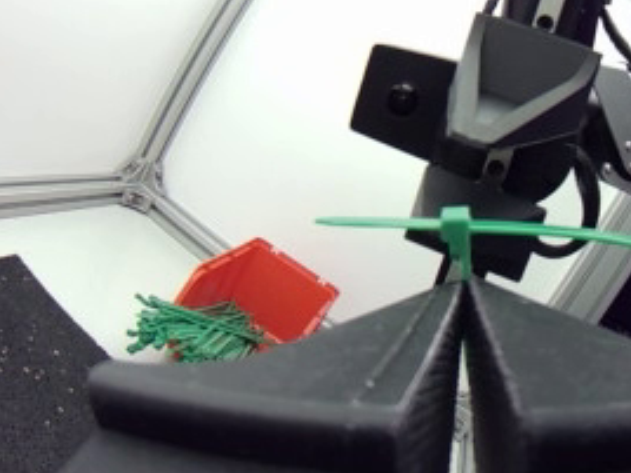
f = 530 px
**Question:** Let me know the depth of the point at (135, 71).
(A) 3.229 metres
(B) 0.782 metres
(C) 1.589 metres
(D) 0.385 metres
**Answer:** (B) 0.782 metres

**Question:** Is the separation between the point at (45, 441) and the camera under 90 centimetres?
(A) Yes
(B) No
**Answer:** (A) Yes

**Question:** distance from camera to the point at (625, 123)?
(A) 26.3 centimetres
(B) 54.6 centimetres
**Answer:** (A) 26.3 centimetres

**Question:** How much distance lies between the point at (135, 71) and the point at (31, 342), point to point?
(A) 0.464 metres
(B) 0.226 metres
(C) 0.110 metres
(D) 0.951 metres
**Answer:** (A) 0.464 metres

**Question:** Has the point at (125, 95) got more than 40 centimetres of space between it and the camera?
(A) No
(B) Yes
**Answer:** (B) Yes

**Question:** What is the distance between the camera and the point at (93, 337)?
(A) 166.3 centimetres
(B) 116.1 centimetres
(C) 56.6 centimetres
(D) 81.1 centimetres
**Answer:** (C) 56.6 centimetres

